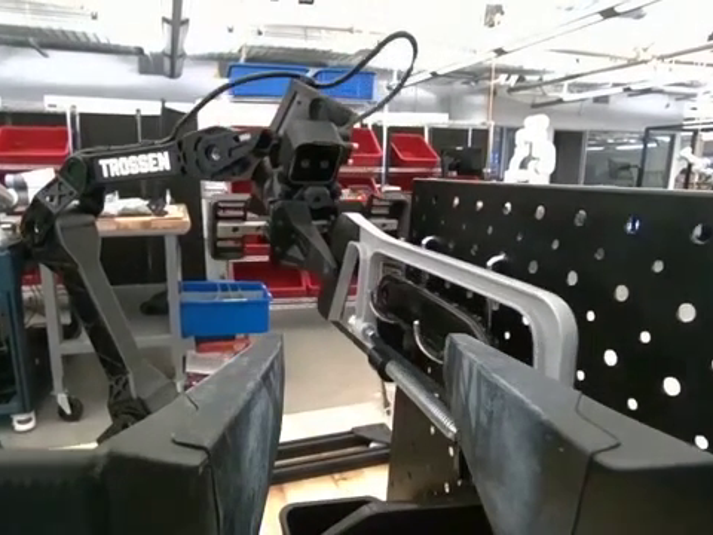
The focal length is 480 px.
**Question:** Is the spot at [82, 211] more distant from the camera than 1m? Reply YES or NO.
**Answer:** NO

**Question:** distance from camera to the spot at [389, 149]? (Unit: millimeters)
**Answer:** About 4145mm.

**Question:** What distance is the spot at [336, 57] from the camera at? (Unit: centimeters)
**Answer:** 492.2cm, roughly.

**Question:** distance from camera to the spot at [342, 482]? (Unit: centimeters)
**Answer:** The spot at [342, 482] sits about 67.7cm away.

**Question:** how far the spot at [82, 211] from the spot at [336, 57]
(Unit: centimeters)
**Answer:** Somewhere around 484.6cm.

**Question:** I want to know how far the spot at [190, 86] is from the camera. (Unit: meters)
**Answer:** Close to 5.075m.

